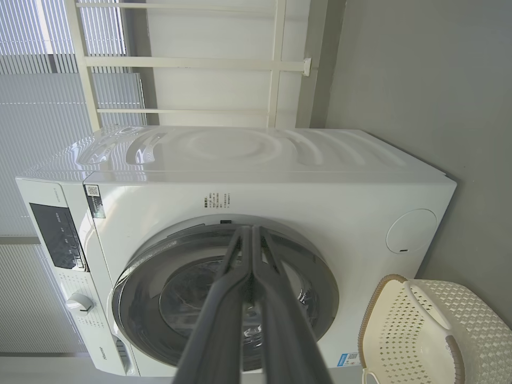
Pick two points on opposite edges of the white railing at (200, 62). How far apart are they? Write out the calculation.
Physical size ≈ 86.7 cm
Edge pixels: (77, 65), (310, 61)
Size in pixels = sqrt((310 - 77)^2 + (65 - 61)^2) = 233 px
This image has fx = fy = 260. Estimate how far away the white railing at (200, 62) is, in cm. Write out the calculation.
Depth = focal length * physical size / size in pixels = 260 * 86.7 / 233 = 96.7 cm
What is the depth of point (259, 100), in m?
1.128
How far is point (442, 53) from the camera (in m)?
0.514
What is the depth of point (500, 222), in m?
0.400
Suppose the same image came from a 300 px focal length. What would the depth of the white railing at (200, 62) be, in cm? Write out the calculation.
Depth = focal length * physical size / size in pixels = 300 * 86.7 / 233 = 111.6 cm
